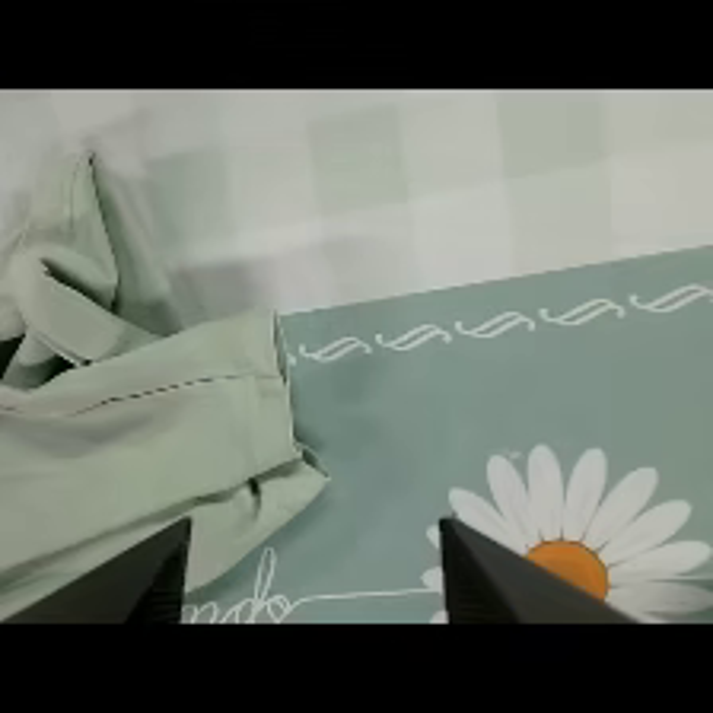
Could you tell me how far apart the surface at (93, 259) and the surface at (466, 577) really are?
=> That's roughly 25.4cm.
Could you tell me how far apart the surface at (119, 517) and the surface at (428, 272) really are?
=> That's roughly 19.4cm.
Could you tell me how far apart the surface at (523, 380) and the surface at (100, 523) really are?
=> That's roughly 21.9cm.
Could you estimate how far the surface at (100, 523) is from the camera?
=> Around 37.1cm.
